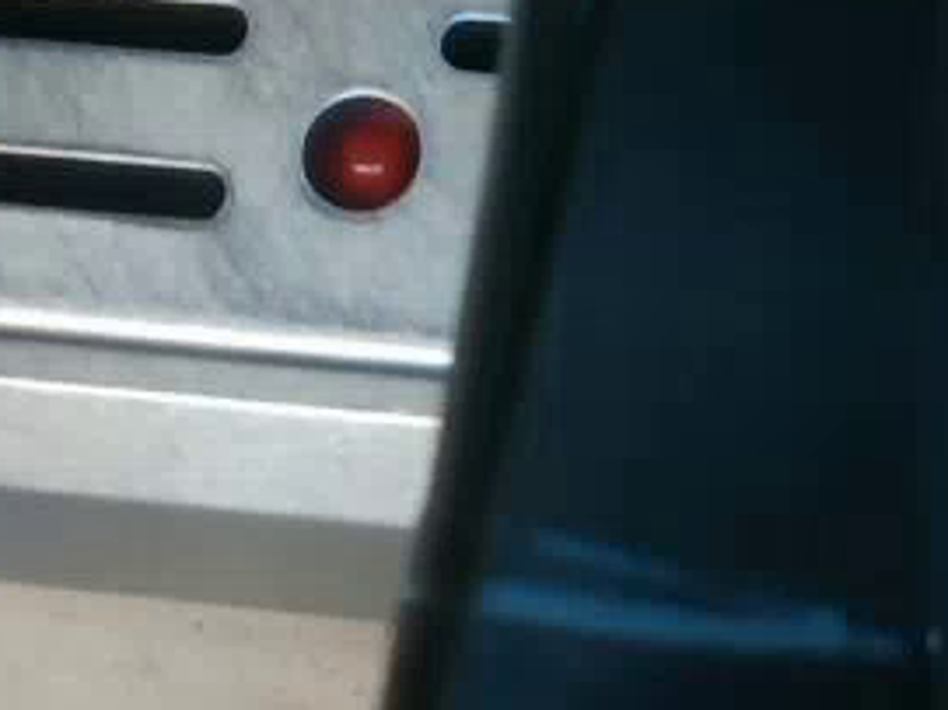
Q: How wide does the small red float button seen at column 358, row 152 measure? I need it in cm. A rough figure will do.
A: 1 centimetre
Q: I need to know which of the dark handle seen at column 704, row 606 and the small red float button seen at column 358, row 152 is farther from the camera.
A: the small red float button
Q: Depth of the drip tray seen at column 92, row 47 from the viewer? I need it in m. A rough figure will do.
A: 0.20 metres
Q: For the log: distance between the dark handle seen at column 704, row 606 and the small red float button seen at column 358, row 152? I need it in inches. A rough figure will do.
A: 5 inches
